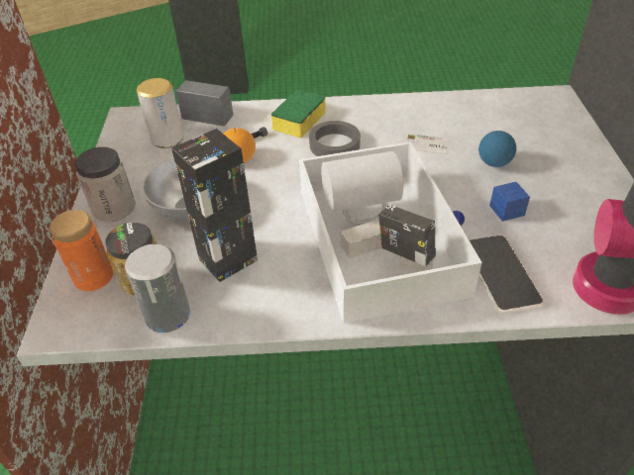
Can you tell how far the block at (205, 103) is from the camera in centimetres?
119.6 centimetres
Can you tell how far the jar at (81, 249) is from the camera in centimetres?
84.7 centimetres
Can you tell how far the sponge at (298, 113) is from the camera in centimetres?
117.8 centimetres
Can you tell how far the spot at pixel (426, 390) is from the camera in centimetres?
181.3 centimetres
Can you tell how far the spot at pixel (166, 259) is from the camera in centimetres?
78.6 centimetres
Can you tell how far the box at (217, 202) is from the camera in centimetres?
82.0 centimetres
